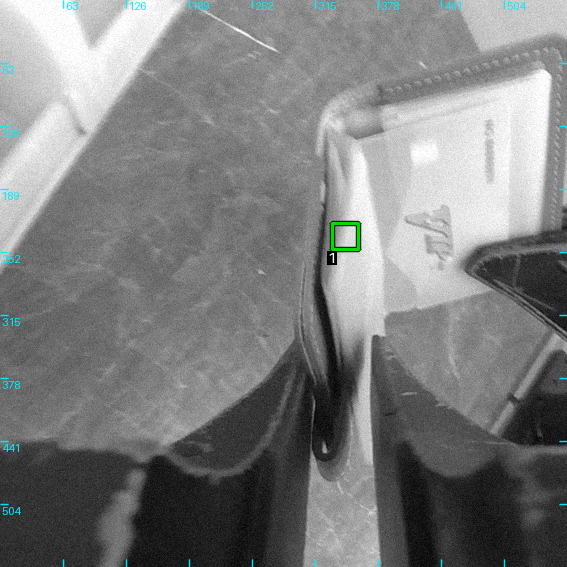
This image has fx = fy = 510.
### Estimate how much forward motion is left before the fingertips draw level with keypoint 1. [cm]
~1 cm

